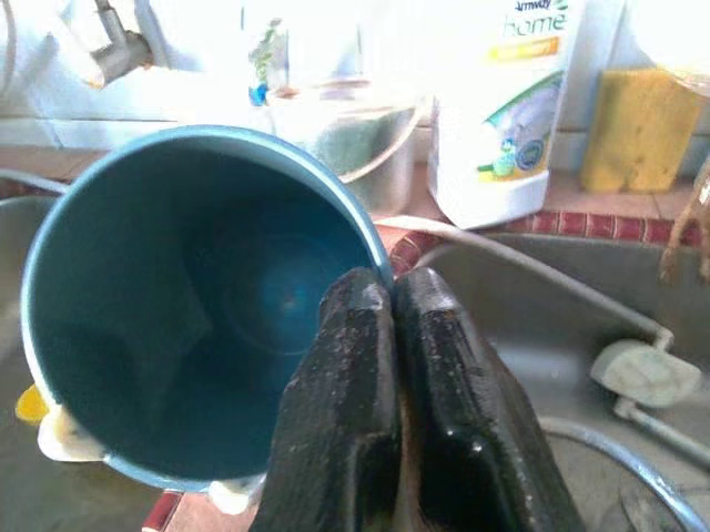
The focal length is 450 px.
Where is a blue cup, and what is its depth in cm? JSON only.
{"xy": [183, 265], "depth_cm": 15.6}
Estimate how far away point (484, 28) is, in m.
0.248
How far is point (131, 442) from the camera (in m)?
0.108
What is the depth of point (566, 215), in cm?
34.6
